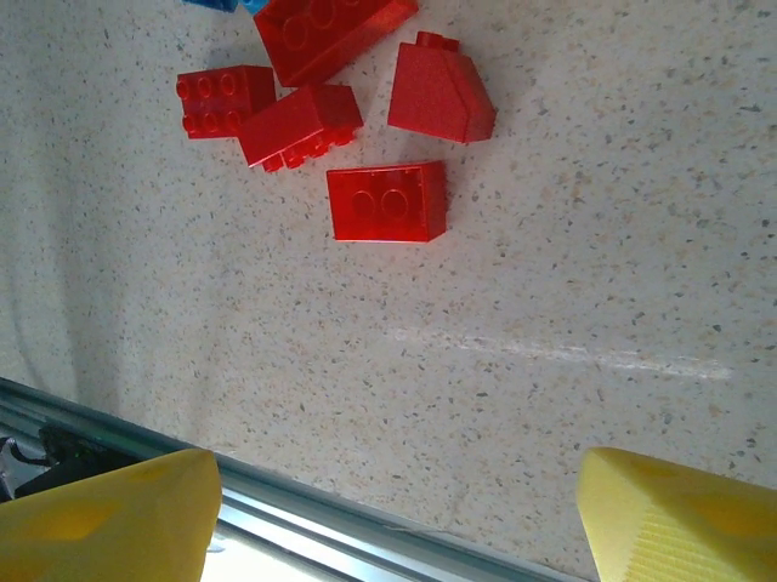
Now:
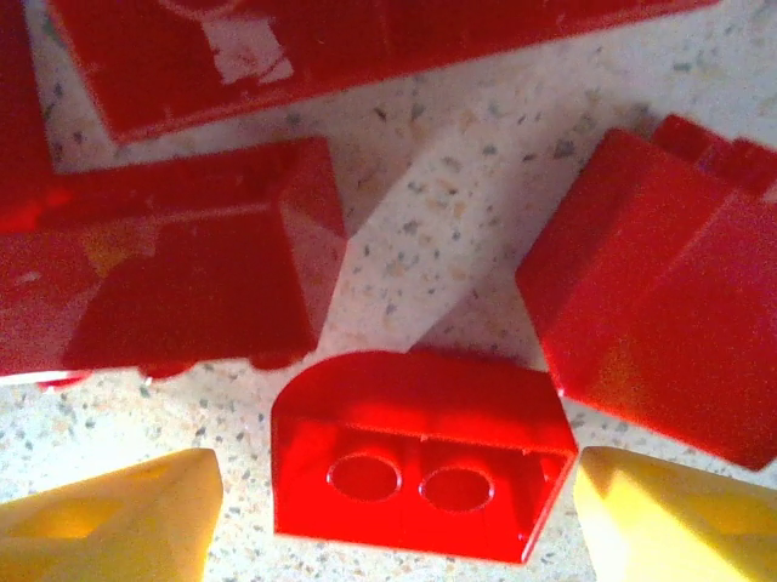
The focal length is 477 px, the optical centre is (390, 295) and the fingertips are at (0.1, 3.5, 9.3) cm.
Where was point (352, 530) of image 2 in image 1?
[363, 234]
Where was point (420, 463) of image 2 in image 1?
[378, 191]
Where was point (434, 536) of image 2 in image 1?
[391, 232]
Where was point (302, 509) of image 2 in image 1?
[345, 227]
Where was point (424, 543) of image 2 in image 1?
[389, 237]
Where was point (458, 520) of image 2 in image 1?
[399, 223]
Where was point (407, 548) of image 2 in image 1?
[382, 240]
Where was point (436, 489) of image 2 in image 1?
[387, 205]
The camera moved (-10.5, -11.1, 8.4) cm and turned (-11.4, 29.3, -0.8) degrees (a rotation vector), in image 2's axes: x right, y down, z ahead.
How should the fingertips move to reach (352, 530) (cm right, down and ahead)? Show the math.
In image 1: (363, 234)
Lens distortion: small
Corrected for the turn = (363, 234) rotated by (11.4, -29.3, 0.8) degrees = (77, 107)
Parallax in y = 107 - 530 = -423 px
Pixels from centre = 107 - 295 = -188 px
Depth = (focal length * move down - pixels from centre * move ahead) / parallax = (477 * (-11.1) - (-188) * 8.4) / (-423) = (-5294.7 - (-1579.2)) / (-423) = -3715.5 / (-423) = 8.8 cm
Right of the camera = (x - centre x) * depth / focal length = (352 - 390) * 8.8 / 477 = -0.7 cm
Down from the camera = (y - centre y) * depth / focal length = (530 - 295) * 8.8 / 477 = 4.3 cm
Offset = (right, down, depth) - fingertips = (-0.7, 4.3, 8.8) - (0.1, 3.5, 9.3) = (-0.8, 0.8, -0.5) cm
Would the fingertips close on that exact spot? yes
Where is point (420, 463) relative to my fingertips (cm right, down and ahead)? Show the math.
In image 1: (378, 191)
Lens distortion: small
Corrected for the turn = (378, 191) rotated by (11.4, -29.3, 0.8) degrees = (96, 53)
Parallax in y = 53 - 463 = -410 px
Pixels from centre = 53 - 295 = -242 px
Depth = (focal length * move down - pixels from centre * move ahead) / parallax = (477 * (-11.1) - (-242) * 8.4) / (-410) = (-5294.7 - (-2032.8)) / (-410) = -3261.9 / (-410) = 8.0 cm
Right of the camera = (x - centre x) * depth / focal length = (420 - 390) * 8.0 / 477 = 0.5 cm
Down from the camera = (y - centre y) * depth / focal length = (463 - 295) * 8.0 / 477 = 2.8 cm
Offset = (right, down, depth) - fingertips = (0.5, 2.8, 8.0) - (0.1, 3.5, 9.3) = (0.4, -0.7, -1.3) cm
Would the fingertips close on that exact spot? maybe
